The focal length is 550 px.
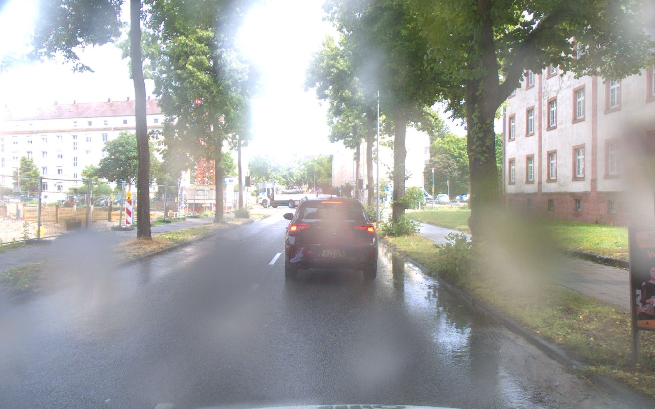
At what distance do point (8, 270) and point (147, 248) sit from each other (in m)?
4.79

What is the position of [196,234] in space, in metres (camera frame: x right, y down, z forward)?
(-5.45, 1.27, 22.07)

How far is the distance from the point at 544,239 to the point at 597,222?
52.5 feet

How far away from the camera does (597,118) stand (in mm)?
30443

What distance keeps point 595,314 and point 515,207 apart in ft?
124

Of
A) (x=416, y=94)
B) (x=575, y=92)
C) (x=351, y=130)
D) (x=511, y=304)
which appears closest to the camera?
(x=511, y=304)

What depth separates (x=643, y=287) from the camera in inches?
193

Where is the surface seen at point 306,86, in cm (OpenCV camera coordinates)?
(-158, -668, 3344)

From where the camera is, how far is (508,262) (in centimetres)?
961

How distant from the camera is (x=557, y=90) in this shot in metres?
35.5

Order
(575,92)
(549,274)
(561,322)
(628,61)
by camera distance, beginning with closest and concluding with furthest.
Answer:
(561,322)
(549,274)
(628,61)
(575,92)

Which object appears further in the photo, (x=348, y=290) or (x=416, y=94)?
(x=416, y=94)

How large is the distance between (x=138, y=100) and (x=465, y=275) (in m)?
11.4

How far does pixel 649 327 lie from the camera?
4874 mm

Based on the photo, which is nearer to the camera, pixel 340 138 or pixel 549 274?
pixel 549 274

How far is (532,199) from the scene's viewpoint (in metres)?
39.6

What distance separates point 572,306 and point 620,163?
79.3ft

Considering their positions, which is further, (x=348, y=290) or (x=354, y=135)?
(x=354, y=135)

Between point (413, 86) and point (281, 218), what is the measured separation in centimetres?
1236

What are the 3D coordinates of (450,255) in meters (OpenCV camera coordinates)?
(2.17, 0.96, 10.18)

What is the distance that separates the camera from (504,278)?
921cm

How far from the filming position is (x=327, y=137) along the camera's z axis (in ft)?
155

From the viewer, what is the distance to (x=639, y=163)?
87.2 feet
